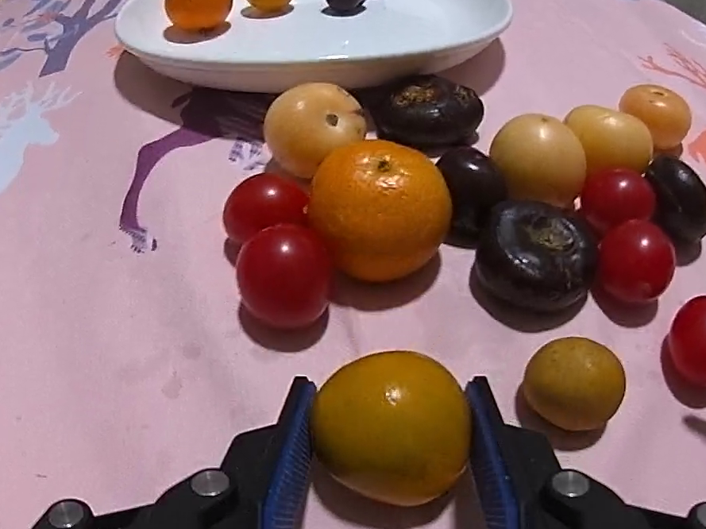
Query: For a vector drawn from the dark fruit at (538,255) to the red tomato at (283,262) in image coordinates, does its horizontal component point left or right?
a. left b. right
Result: a. left
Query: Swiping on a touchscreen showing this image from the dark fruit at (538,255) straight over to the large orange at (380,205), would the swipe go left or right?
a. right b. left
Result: b. left
